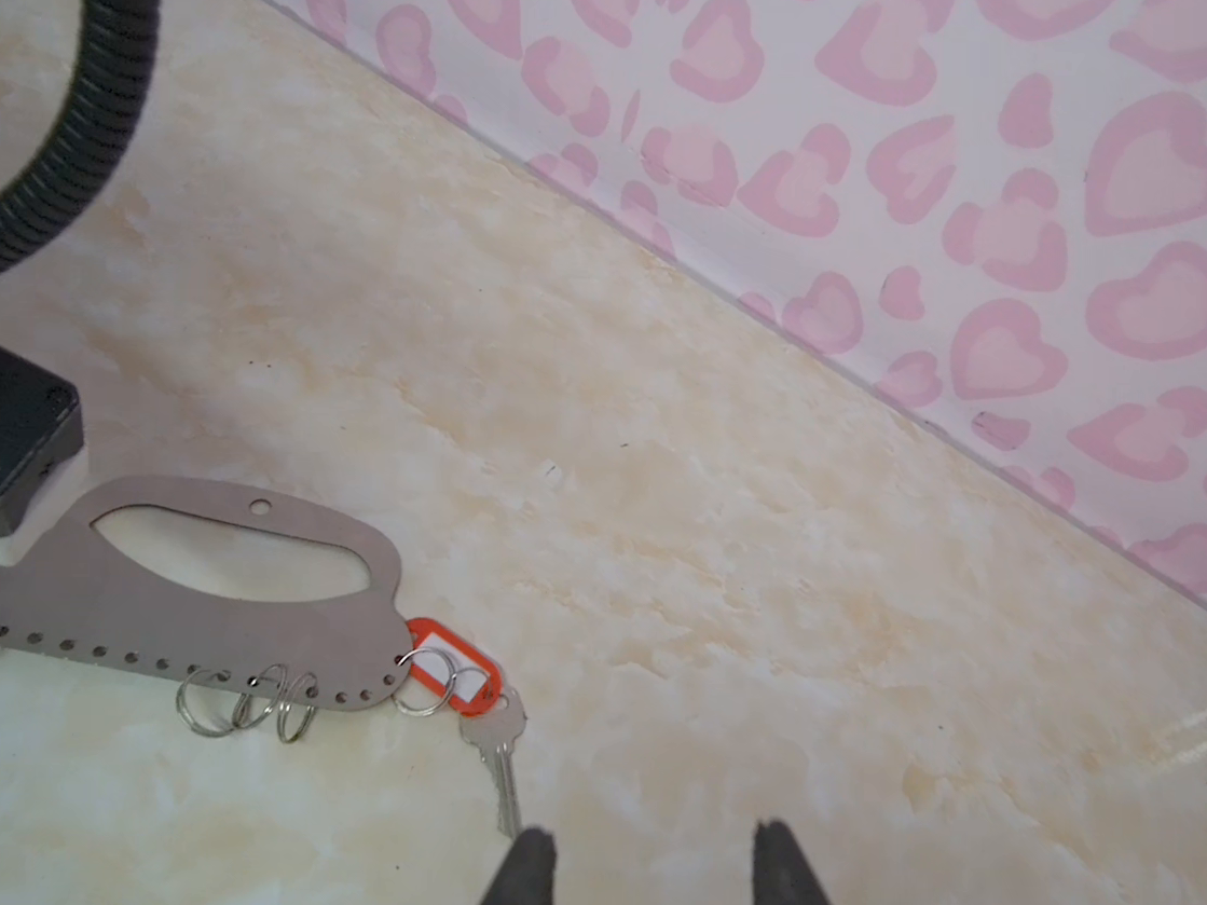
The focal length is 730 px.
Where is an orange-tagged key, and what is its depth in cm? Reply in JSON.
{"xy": [480, 679], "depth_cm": 29.3}
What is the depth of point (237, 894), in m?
0.227
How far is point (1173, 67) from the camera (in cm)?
37.9
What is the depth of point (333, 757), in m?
0.259
